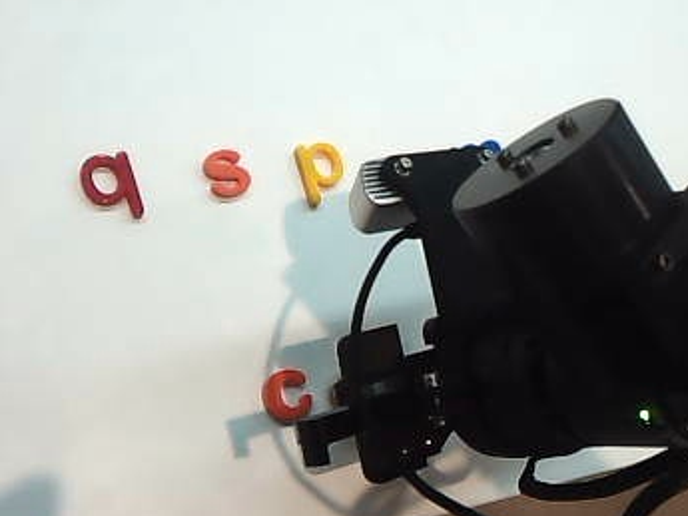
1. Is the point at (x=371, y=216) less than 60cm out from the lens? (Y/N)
Y
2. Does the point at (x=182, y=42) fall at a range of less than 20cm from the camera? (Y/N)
N
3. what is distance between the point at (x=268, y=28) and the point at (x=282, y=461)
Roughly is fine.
22cm
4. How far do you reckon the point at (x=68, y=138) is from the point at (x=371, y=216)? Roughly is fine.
16cm
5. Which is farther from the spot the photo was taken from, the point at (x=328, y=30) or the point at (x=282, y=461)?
The point at (x=328, y=30)
